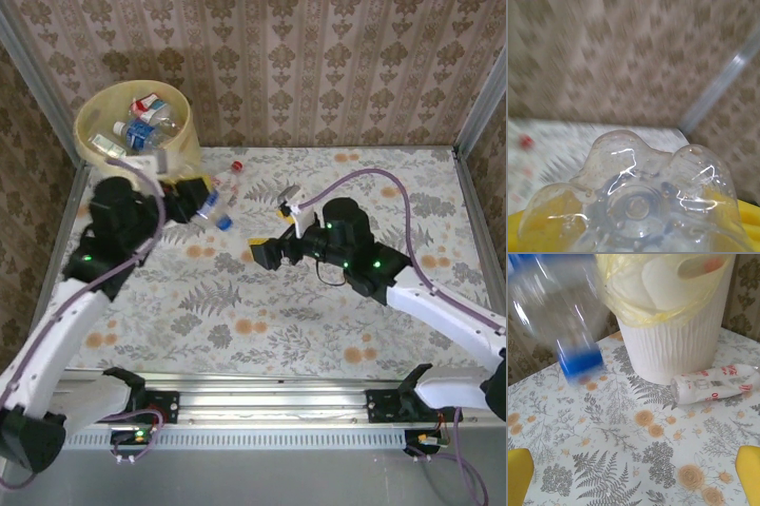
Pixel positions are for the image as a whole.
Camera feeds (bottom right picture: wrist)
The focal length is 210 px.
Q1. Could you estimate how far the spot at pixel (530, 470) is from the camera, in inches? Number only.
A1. 3.7

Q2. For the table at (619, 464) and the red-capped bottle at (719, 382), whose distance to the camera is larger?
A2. red-capped bottle

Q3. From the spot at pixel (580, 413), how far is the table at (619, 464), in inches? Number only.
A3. 6.4

